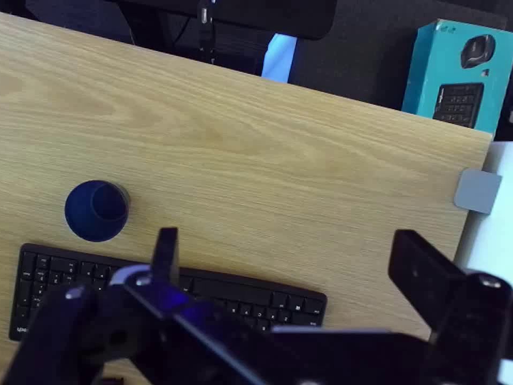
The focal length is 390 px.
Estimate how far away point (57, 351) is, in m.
0.09
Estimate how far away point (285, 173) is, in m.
0.56
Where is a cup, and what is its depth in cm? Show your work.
Position in the image: (96, 212)
Edges: (64, 211), (128, 211)
Size in pixels = 128 - 64 = 64 px
Real size ~ 8.6 cm
Distance from the camera = focal length * real size / size in pixels = 390 * 8.6 / 64 = 52.4 cm
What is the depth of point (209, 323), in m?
0.09
